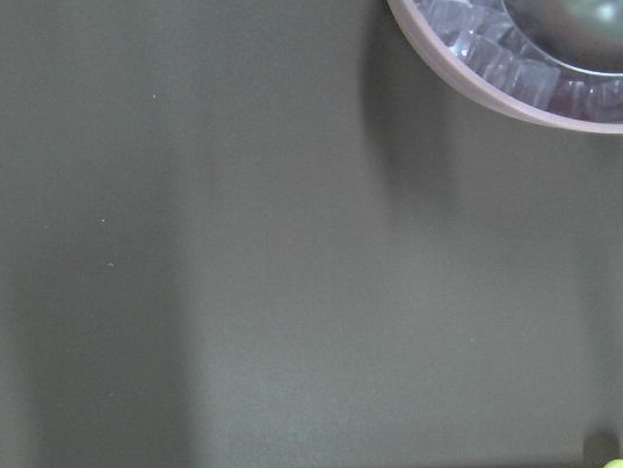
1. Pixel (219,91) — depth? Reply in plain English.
11.8 inches, roughly.
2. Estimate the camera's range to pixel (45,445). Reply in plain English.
I'd estimate 12.0 inches.
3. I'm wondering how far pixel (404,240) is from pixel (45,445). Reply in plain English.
Around 9.4 inches, point to point.
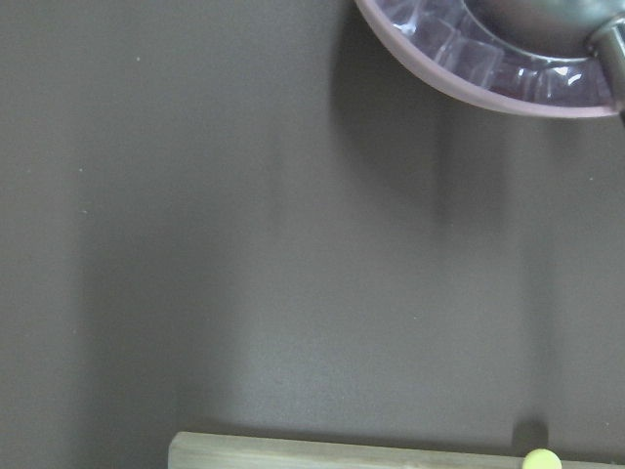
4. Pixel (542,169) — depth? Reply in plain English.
10.6 inches, roughly.
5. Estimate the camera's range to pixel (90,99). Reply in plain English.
I'd estimate 10.7 inches.
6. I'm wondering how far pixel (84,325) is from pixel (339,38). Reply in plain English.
Around 9.2 inches, point to point.
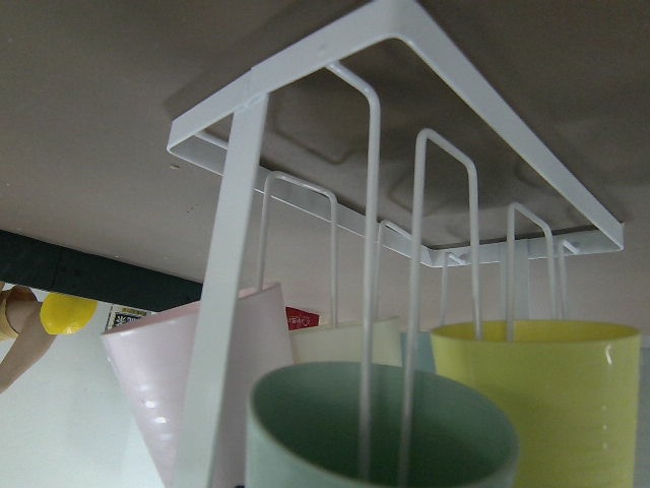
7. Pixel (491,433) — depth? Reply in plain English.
5.5 inches, roughly.
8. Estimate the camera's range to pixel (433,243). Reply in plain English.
I'd estimate 13.4 inches.
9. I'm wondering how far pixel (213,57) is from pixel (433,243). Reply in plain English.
Around 8.7 inches, point to point.
